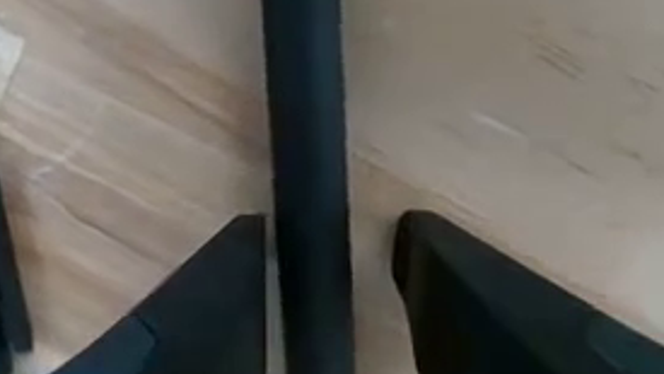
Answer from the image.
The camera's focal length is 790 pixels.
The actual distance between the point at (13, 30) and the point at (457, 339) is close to 0.07 metres.
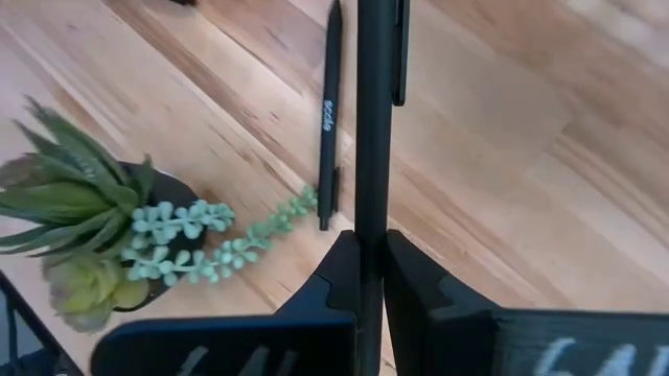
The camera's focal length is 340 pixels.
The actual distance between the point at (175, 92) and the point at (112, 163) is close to 0.09 metres.
